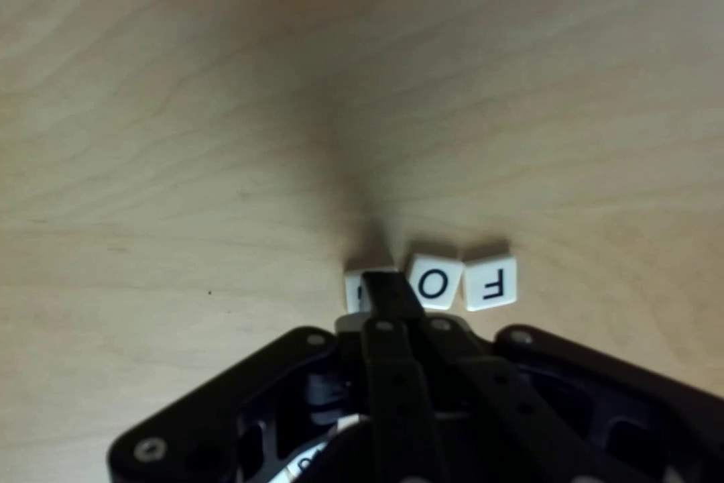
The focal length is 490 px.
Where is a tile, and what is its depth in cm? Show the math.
Position in the image: (490, 274)
Endpoints: (463, 288), (516, 278)
Apparent size = sqrt((516 - 463)**2 + (288 - 278)**2) = 54 px
Actual size ~ 1.9 cm
Depth = focal length * actual size / apparent size = 490 * 1.9 / 54 = 17.2 cm
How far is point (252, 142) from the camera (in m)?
0.152
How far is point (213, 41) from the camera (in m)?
0.141
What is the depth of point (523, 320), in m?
0.187
